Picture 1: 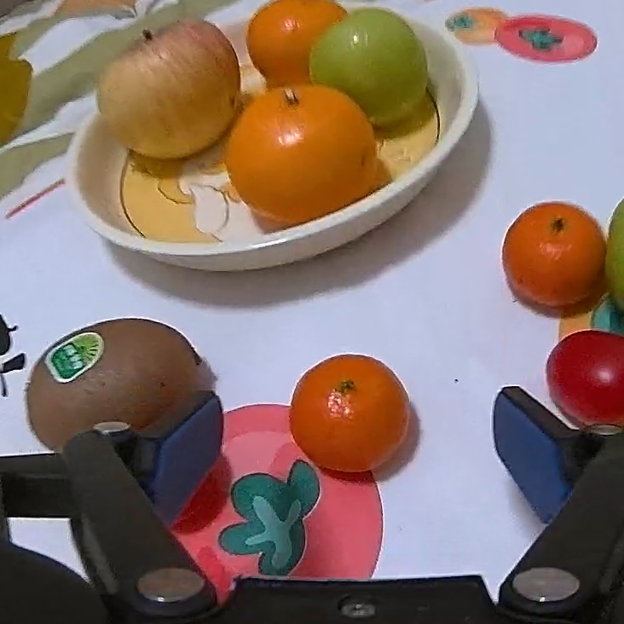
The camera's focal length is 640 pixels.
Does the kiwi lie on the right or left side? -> Left.
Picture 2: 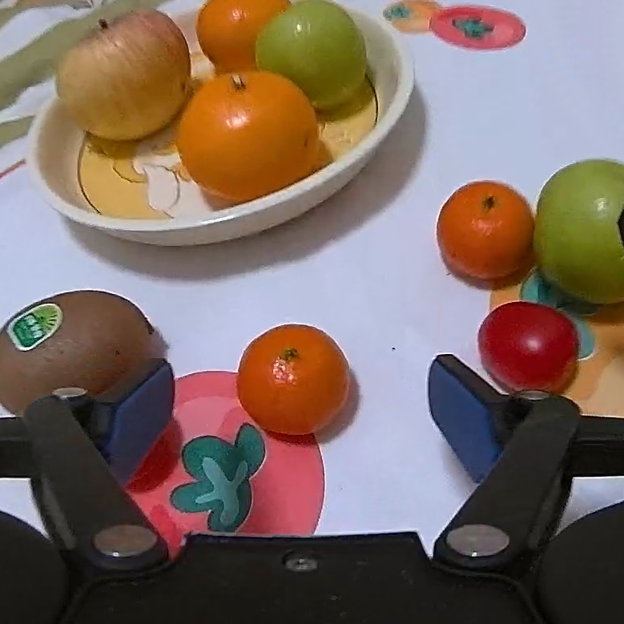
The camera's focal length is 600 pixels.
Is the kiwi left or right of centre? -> Left.
